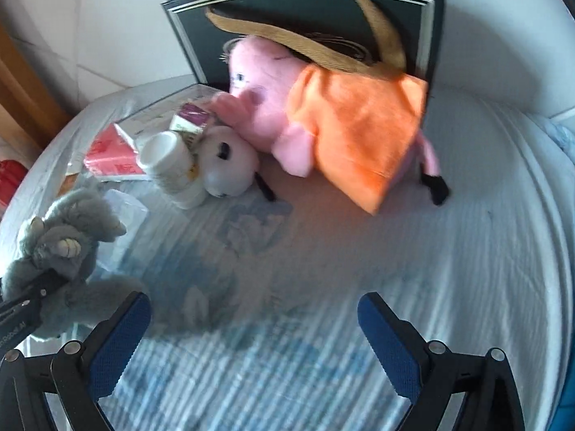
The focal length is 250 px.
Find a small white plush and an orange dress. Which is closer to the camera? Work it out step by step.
Small white plush: at (225, 162), depth ≈ 21.7 cm
Orange dress: at (341, 125), depth ≈ 15.6 cm
Depths: 15.6 < 21.7
Answer: orange dress
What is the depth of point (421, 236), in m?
0.191
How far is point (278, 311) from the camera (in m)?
0.202
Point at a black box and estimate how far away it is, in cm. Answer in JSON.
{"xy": [300, 15], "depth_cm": 15.4}
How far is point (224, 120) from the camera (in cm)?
20.5
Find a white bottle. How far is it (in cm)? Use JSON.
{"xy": [174, 162], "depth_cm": 20.5}
